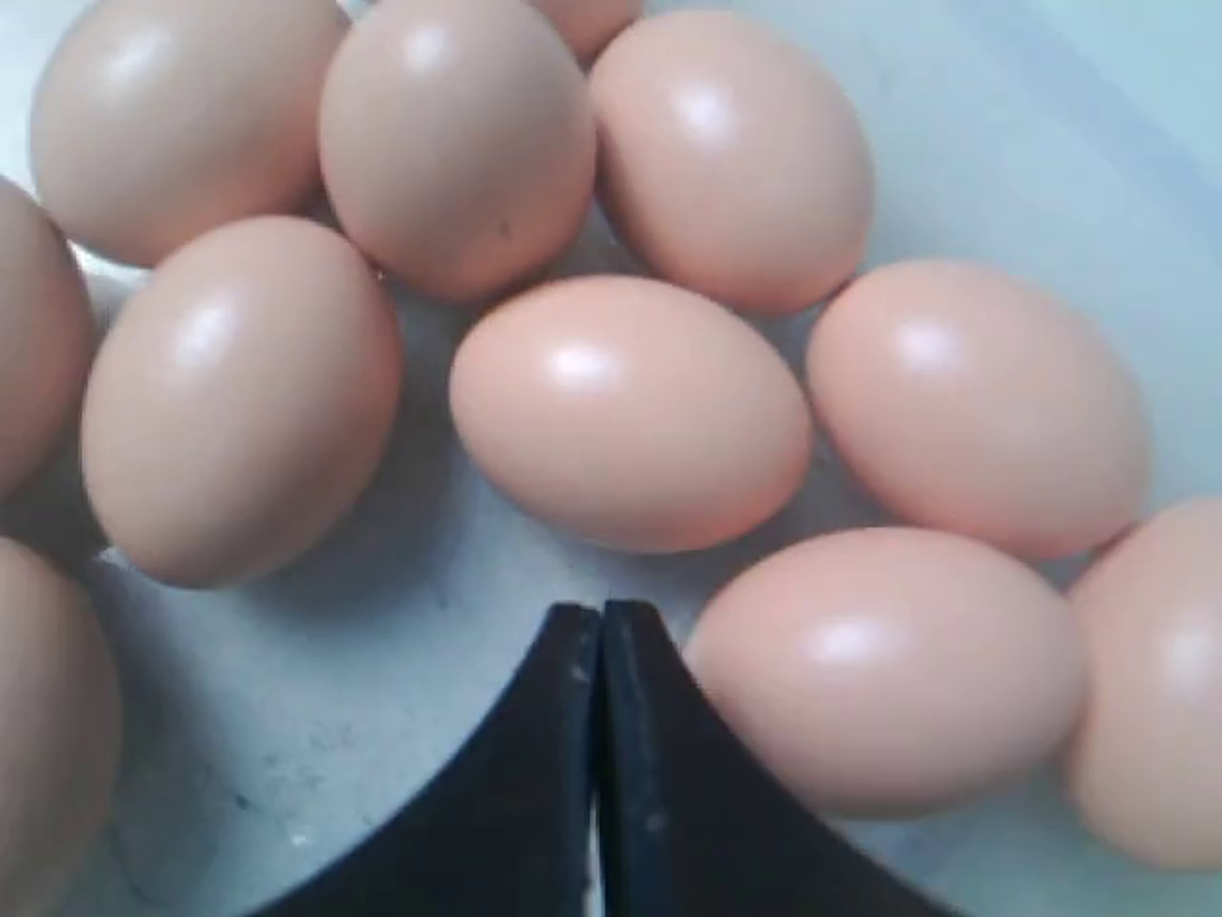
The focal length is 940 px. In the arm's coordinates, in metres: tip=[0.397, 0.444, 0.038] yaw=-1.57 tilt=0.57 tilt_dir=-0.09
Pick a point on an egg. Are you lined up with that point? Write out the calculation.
Egg: at (884, 663)
Going straight down, the gripper lands at: (581, 652)
Error right in the image ~ 0.038 m
Error up in the image ~ 0.001 m
Image right, in the arm's axes = (cos(yaw), sin(yaw)) = (cos(-1.57), sin(-1.57)) = (0.001, -1.000)
Image up, in the arm's axes = (-sin(yaw), cos(yaw)) = (1.000, 0.001)
Move = error right * image right + error up * image up = 0.038 * (0.001, -1.000) + 0.001 * (1.000, 0.001) = (0.001, -0.038) m
Goal = tip + move = (0.397, 0.444) + (0.001, -0.038) = (0.398, 0.406) m
Distance to move = sqrt(0.001**2 + (-0.038)**2) = 0.038 m
Lined up (within 0.02 m)? 0.038 >= 0.02, so no
